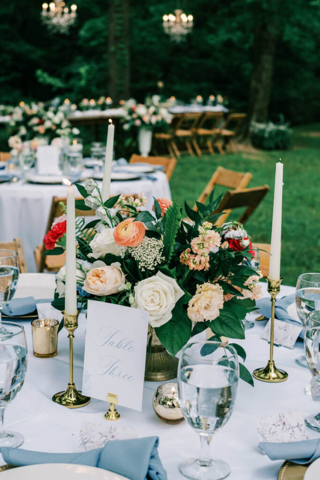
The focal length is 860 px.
Question: How long would the gold candlestick holder located at [270, 366] be if I held it up to a ruler, in m?
Answer: 0.19 m

Question: Looking at the picture, what's the actual width of the printed place card located at [115, 353], in m?
Answer: 0.10 m

Question: How much does the white taper candle located at [277, 225] measure along its longest side, in m?
Answer: 0.23 m

Question: What's the overall length of the printed place card located at [115, 353], in m?
Answer: 0.17 m

Question: Give me the depth of the gold candlestick holder located at [270, 366]. I need it in m.
Answer: 1.65 m

Question: Length of the mercury glass votive holder located at [167, 403] (longest side), in m?
Answer: 0.07 m

Question: From where this photo was taken, how far away is the mercury glass votive holder located at [167, 403], in m?
Answer: 1.45 m

